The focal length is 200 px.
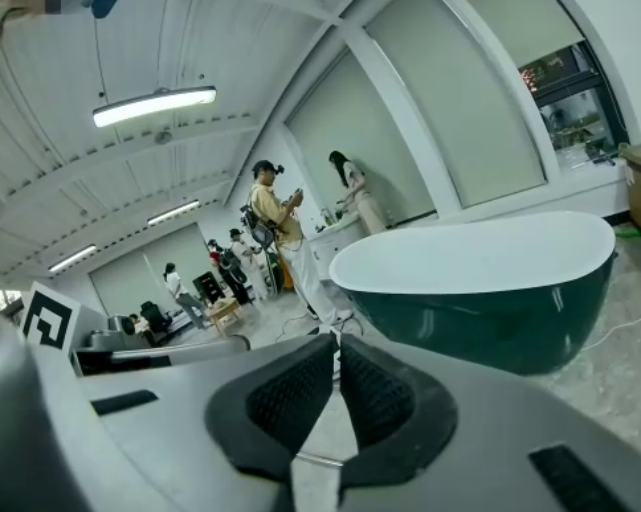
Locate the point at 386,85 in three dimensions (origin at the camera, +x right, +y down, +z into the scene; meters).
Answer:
(0.610, -1.627, 1.442)

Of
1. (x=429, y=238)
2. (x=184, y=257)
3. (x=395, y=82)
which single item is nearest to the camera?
(x=429, y=238)

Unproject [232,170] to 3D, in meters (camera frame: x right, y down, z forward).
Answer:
(-2.027, -1.906, 4.098)

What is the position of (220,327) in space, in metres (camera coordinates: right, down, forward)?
(-1.804, 1.311, 3.395)

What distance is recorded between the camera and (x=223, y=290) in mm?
5390

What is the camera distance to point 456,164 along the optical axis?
148.2 cm

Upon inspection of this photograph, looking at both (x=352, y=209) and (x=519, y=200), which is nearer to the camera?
(x=519, y=200)

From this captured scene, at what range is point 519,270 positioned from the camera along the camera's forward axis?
2.306ft

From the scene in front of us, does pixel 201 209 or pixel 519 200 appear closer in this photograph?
pixel 519 200

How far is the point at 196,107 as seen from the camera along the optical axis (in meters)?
1.905

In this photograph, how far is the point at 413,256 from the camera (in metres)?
1.176

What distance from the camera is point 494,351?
566 millimetres

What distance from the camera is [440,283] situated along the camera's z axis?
1.052 m

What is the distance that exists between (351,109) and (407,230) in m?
1.719

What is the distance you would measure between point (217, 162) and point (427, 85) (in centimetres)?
382.8

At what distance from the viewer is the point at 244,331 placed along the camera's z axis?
9.465 feet

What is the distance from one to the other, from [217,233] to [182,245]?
1.011 metres

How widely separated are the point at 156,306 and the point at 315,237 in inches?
191.62

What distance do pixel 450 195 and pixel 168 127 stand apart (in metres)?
3.440

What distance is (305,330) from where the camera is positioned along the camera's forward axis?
2.112 m

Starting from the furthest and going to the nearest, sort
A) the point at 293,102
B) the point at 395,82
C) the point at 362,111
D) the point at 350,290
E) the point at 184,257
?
the point at 184,257, the point at 293,102, the point at 362,111, the point at 395,82, the point at 350,290

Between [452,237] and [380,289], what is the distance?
0.615 m

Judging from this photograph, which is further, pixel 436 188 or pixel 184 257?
pixel 184 257
